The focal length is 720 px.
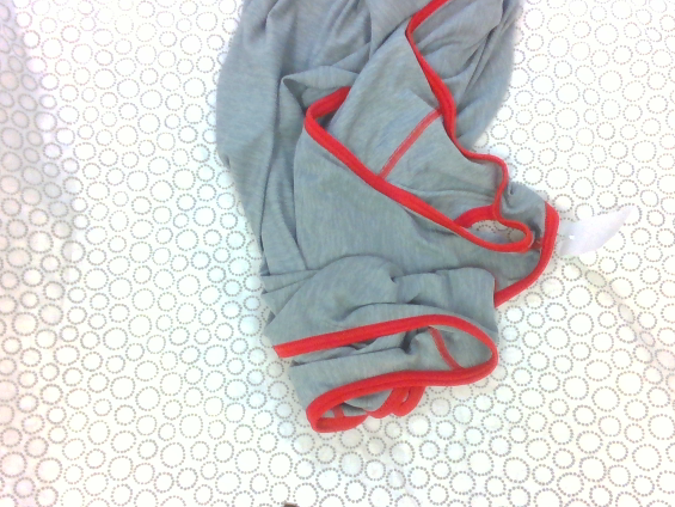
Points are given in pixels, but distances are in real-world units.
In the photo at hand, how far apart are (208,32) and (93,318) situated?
214 mm

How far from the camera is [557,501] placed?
47.0 centimetres

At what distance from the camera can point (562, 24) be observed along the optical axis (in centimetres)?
51.0

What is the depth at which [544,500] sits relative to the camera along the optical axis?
1.542 feet

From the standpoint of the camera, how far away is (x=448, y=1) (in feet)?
1.57

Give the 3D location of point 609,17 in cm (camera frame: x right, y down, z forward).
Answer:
(18.9, -16.4, 51.2)

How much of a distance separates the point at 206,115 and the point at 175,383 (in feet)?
0.61

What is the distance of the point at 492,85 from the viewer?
49.7 cm

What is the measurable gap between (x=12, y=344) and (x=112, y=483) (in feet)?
0.38

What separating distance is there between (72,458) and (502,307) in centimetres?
30.2

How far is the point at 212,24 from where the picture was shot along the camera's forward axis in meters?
0.51

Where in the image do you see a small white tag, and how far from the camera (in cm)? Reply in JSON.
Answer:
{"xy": [594, 231], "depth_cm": 48.4}

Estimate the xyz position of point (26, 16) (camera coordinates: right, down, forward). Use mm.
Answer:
(-221, -169, 519)

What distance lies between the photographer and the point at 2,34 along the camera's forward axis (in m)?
0.52

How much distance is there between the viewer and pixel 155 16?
51.7 centimetres
